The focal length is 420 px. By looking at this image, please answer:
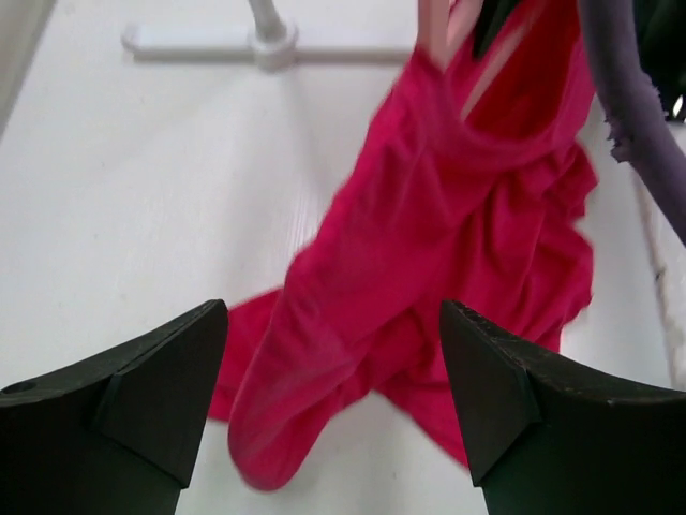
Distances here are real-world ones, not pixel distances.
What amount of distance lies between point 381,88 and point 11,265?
1.432ft

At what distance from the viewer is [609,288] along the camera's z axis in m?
0.357

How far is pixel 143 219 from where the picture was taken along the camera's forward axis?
17.22 inches

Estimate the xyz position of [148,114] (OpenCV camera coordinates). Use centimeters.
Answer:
(-23.0, -17.3, 48.4)

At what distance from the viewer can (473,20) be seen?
0.208 m

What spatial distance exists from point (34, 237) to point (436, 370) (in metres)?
0.437

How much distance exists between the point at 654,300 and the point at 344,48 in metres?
0.389

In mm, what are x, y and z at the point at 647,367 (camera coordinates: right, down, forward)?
(242, 83, 333)

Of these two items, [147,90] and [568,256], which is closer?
[568,256]

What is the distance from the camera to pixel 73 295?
418 mm

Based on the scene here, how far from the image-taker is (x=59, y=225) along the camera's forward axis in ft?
1.468

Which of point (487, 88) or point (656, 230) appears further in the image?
point (656, 230)

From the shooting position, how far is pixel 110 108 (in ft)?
1.620

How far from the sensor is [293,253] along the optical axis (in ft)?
1.323

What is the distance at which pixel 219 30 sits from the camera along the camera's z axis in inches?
19.23

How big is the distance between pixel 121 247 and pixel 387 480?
339 mm

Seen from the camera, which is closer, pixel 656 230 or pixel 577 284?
pixel 577 284
